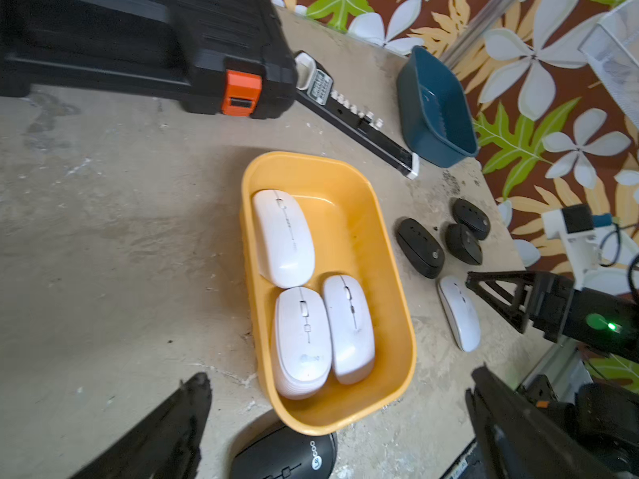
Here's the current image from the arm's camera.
Side of the yellow bin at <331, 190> with respect to the end effector: left or right? Tell me briefly.
Answer: Going by the photo, left.
How much further along its pointing direction must the tool tip go to reach the level of the white mice at <457, 303>? Tell me briefly.
Answer: 262 millimetres from the fingertips.
Report fingertip-to-white mouse at <342, 293> range. Tell me briefly.
Answer: roughly 213 millimetres
How far must I translate sideways so my jaws align with the white mice at <457, 303>? Tell me briefly.
Answer: About 170 millimetres to the right.
Guess how far the yellow bin is from the lens. Tell me briefly.
Answer: Around 356 millimetres.
